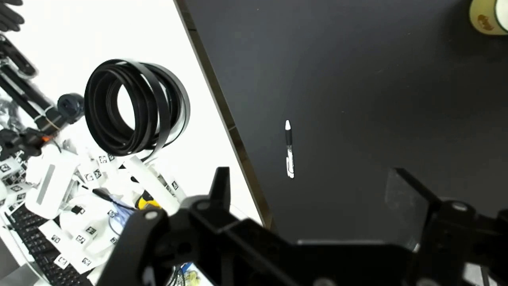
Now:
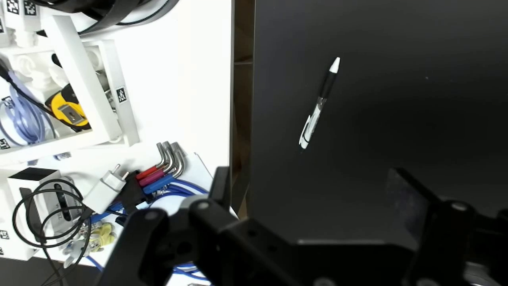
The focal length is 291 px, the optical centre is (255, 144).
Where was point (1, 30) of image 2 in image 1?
[100, 174]
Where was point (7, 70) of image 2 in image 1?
[108, 195]
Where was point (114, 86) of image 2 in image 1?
[169, 182]
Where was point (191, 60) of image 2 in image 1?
[207, 150]
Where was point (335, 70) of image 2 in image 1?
[288, 128]
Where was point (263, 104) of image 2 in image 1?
[257, 160]
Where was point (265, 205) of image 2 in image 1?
[286, 221]
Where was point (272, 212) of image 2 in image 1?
[292, 225]
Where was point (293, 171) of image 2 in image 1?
[293, 193]
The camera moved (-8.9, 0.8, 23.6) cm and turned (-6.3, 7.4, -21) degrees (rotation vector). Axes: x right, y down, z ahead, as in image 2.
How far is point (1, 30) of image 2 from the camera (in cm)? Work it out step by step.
In image 1: (100, 174)
Lens distortion: small
With the camera's turn undone = (100, 174) rotated by (6.3, -7.4, 21) degrees = (53, 74)
Shift in x = 53 - 1 = 52 px
Pixels from centre = 53 - 255 = -202 px
Depth = (focal length · move right - pixels from centre · move ahead) / shift = (291 · (-8.9) - (-202) · 23.6) / 52 = (-2589.9 - (-4767.2)) / 52 = 2177.3 / 52 = 41.9 cm
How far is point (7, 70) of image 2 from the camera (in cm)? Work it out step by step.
In image 1: (108, 195)
Lens distortion: small
With the camera's turn undone = (108, 195) rotated by (6.3, -7.4, 21) degrees = (55, 99)
Shift in x = 55 - 7 = 48 px
Pixels from centre = 55 - 255 = -200 px
Depth = (focal length · move right - pixels from centre · move ahead) / shift = (291 · (-8.9) - (-200) · 23.6) / 48 = (-2589.9 - (-4720)) / 48 = 2130.1 / 48 = 44.4 cm
